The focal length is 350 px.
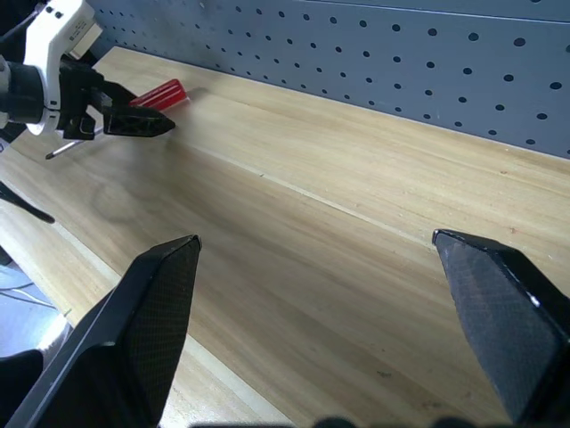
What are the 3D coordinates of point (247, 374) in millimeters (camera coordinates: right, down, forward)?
(-23, 105, 231)

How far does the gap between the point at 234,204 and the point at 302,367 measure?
145 mm

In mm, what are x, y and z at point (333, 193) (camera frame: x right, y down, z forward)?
(42, -18, 282)

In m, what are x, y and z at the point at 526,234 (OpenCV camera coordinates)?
(0.160, 0.012, 0.226)

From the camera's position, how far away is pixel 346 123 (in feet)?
1.027

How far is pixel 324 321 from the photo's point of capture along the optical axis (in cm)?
23.5

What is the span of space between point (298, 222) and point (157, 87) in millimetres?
248

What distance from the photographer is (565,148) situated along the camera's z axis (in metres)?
0.229

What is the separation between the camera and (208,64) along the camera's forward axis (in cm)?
41.3

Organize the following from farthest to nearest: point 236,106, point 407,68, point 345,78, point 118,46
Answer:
point 118,46 > point 236,106 > point 345,78 > point 407,68

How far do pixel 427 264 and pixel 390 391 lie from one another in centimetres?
8.4

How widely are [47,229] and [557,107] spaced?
445mm

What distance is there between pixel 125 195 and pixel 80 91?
10.3 centimetres

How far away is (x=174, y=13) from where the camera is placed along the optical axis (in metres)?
0.369

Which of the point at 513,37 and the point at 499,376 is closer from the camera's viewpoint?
the point at 499,376

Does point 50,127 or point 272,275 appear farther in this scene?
point 50,127

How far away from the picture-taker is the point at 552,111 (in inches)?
8.46

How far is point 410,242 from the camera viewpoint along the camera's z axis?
0.804ft

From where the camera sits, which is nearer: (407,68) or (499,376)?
(499,376)

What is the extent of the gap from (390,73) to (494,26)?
0.080 meters

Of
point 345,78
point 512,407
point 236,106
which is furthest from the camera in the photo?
point 236,106

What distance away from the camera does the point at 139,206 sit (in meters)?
0.338

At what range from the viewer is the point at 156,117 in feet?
1.177
